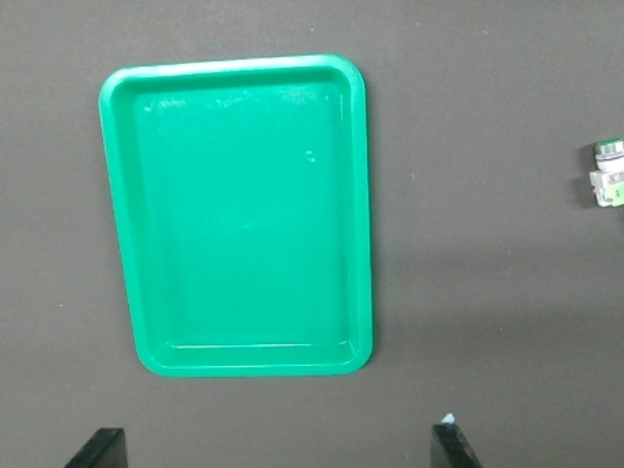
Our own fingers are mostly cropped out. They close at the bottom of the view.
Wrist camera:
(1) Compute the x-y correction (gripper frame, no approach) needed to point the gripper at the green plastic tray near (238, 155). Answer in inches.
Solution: left 2.7 in, then up 5.5 in
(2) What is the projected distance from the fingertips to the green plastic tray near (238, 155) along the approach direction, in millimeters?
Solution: about 400 mm
